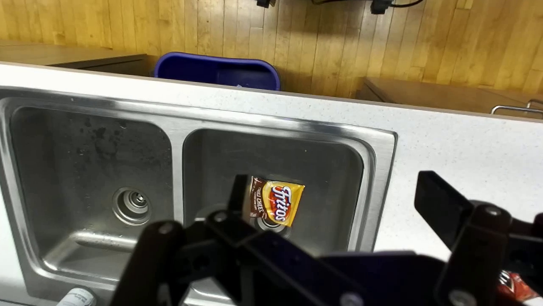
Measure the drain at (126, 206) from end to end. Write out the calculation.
Physical span ~ 9.7 cm
Opposite edges: (113, 206), (150, 206)
Span in the image = 150 - 113 = 37 px
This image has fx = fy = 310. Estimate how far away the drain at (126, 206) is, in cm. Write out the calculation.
Distance = focal length * physical span / span in the image = 310 * 9.7 / 37 = 81.3 cm
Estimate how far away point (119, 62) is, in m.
1.201
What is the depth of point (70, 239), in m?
0.854
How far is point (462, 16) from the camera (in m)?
1.238
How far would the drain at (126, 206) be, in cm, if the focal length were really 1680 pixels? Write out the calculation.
Distance = focal length * physical span / span in the image = 1680 * 9.7 / 37 = 440.4 cm
